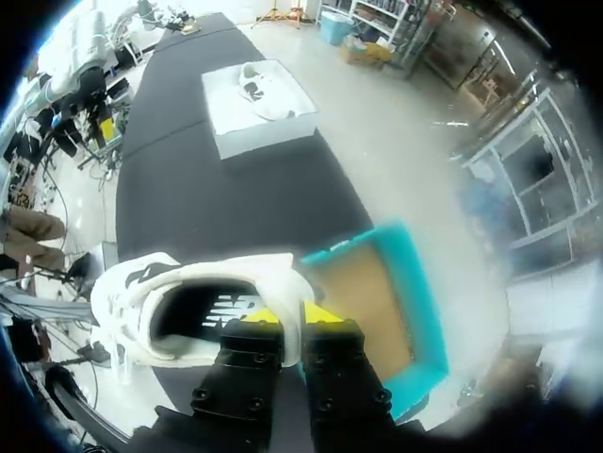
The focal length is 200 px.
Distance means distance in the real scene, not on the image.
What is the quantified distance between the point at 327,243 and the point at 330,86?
7.212 feet

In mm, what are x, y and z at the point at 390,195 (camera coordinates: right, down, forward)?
(780, -271, 1488)

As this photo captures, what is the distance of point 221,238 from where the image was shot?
1.497 ft

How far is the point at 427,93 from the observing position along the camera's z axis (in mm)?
2209

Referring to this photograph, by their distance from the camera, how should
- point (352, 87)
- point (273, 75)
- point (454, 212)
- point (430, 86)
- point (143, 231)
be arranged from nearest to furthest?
point (143, 231) < point (273, 75) < point (454, 212) < point (352, 87) < point (430, 86)

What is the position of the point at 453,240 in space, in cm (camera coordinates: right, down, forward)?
(149.0, 10.6, 143.6)

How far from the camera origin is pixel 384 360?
398mm

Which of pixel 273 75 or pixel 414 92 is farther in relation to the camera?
pixel 414 92

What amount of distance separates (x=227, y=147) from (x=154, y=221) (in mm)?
286

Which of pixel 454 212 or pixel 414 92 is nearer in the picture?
pixel 454 212

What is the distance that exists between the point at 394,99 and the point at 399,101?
0.09 m

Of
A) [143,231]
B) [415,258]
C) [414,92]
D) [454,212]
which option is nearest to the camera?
[415,258]

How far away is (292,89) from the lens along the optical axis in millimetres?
520

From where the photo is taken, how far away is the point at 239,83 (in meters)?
0.57

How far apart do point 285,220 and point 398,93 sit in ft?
9.19

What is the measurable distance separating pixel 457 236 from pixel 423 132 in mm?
1278

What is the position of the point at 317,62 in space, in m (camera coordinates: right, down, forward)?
(0.298, -2.286, 2.027)

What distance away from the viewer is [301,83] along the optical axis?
1.82 metres

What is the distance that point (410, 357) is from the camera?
1.314 ft

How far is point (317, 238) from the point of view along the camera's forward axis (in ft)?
1.58

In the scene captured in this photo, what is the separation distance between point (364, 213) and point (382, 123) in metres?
1.79

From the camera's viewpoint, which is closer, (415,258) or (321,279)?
(415,258)

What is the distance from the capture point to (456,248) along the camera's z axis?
141.6cm
